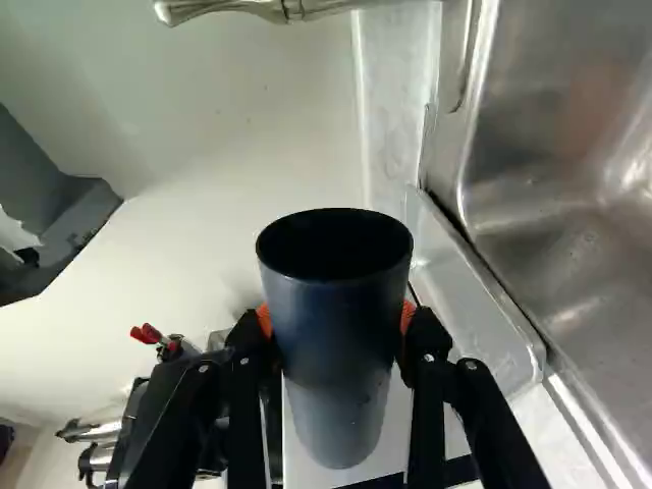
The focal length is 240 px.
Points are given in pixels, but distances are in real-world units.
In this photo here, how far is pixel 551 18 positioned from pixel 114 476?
861 millimetres

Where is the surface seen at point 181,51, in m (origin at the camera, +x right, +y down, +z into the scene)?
(-0.195, -0.258, 0.304)

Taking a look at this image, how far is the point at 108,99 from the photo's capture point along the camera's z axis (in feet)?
1.062

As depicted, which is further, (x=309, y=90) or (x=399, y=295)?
(x=309, y=90)

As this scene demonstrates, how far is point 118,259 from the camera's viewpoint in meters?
0.509

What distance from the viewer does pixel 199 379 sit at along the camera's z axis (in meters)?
0.113

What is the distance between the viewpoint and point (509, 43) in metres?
0.218

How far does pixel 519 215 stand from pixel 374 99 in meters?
0.256

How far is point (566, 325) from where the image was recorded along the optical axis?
9.08 inches

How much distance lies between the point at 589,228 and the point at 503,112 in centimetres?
18.0

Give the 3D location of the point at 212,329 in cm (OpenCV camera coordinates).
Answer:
(-37.3, 23.0, 73.9)

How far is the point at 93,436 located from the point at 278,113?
1.477 m

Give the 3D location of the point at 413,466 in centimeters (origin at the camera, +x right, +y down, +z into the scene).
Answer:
(2.6, 7.2, 8.1)

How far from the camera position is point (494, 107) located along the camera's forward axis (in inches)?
10.07

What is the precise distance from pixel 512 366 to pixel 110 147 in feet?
2.072

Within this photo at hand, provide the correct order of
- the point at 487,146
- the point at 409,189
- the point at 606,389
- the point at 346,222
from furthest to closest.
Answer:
the point at 409,189
the point at 487,146
the point at 606,389
the point at 346,222

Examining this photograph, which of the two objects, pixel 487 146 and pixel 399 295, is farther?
pixel 487 146

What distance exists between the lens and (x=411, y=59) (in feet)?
1.053

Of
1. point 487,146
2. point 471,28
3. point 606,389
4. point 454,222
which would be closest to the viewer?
point 606,389

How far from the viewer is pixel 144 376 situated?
867mm

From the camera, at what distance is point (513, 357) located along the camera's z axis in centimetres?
27.9

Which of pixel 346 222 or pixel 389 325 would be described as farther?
pixel 346 222

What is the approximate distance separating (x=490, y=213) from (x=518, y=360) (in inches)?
7.08
